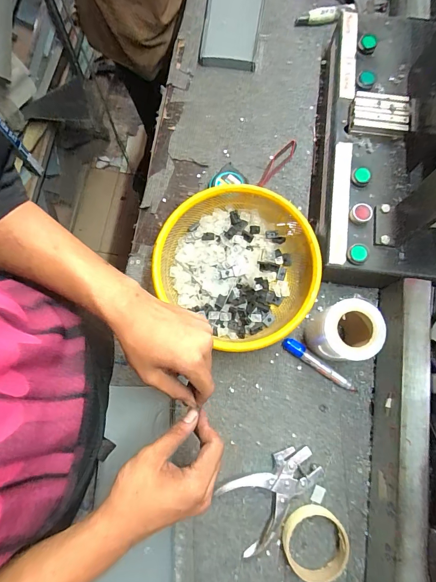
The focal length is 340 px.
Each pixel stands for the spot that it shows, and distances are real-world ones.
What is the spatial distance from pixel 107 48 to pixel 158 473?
1252 millimetres

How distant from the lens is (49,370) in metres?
0.321

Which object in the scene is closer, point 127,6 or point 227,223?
point 227,223

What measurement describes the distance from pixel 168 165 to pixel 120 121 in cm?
124.5

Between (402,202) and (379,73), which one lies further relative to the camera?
(379,73)

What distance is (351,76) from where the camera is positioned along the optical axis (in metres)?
0.525

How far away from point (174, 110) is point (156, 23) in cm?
34.8

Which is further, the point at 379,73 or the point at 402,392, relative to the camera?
the point at 379,73

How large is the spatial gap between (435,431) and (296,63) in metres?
0.656

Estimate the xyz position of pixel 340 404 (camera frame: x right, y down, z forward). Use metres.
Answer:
(0.185, 0.172, 0.509)

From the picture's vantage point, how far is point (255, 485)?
1.557 feet

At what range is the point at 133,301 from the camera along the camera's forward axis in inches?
14.32

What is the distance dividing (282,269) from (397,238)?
16.6 centimetres

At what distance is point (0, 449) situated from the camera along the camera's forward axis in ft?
0.801

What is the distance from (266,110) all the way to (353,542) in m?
0.701

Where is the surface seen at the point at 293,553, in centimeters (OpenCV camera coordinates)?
(10.5, 36.5, 46.8)

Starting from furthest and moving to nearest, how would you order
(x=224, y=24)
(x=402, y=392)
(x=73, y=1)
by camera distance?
1. (x=73, y=1)
2. (x=224, y=24)
3. (x=402, y=392)

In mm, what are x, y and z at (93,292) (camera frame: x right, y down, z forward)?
(-131, 1, 356)

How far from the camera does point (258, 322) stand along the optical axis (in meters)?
0.505

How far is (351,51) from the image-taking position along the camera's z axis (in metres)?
0.531

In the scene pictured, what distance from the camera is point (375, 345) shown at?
1.403ft

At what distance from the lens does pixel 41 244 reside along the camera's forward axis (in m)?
0.352

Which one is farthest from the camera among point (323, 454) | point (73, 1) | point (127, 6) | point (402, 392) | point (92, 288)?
point (73, 1)
